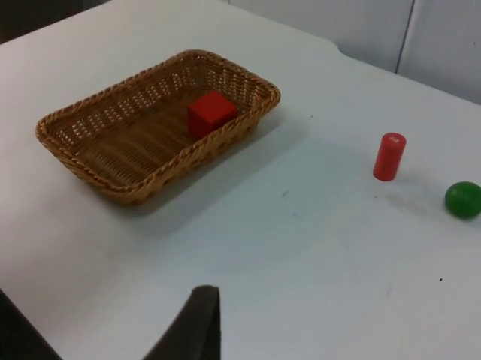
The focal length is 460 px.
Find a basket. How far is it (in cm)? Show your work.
Pixel: (150, 124)
Endpoints: (70, 170), (265, 79)
Apparent span = √((265 - 70)² + (170 - 79)²) = 215 px
True span ≈ 29.9 cm
Depth = focal length × true span / apparent span = 460 × 29.9 / 215 = 64.0 cm
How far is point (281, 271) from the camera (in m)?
0.501
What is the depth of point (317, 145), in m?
0.656
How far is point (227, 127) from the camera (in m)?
0.590
